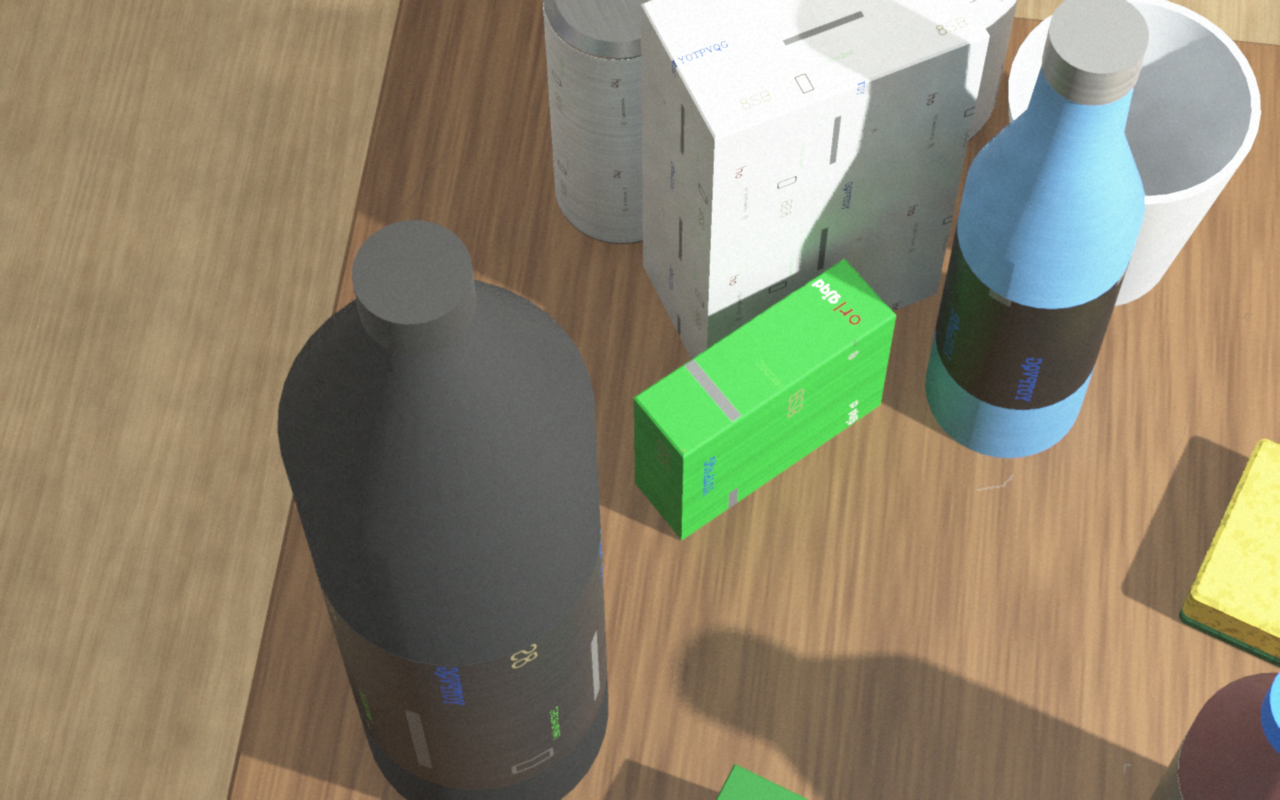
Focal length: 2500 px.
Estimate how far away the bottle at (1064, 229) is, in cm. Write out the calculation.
True size ≈ 5.8 cm
Edge pixels: (960, 207), (1134, 244)
Size in the image = √((1134 - 960)² + (244 - 207)²) = 178 px
Depth = focal length · true size / size in the image = 2500 · 5.8 / 178 = 81.5 cm
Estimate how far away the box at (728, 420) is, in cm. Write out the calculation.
True size ≈ 11.5 cm
Edge pixels: (636, 483), (890, 310)
Size in the image = √((890 - 636)² + (483 - 310)²) = 307 px
Depth = focal length · true size / size in the image = 2500 · 11.5 / 307 = 93.6 cm
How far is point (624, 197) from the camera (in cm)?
95.1
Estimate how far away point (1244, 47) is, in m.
1.028
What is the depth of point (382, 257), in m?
0.623
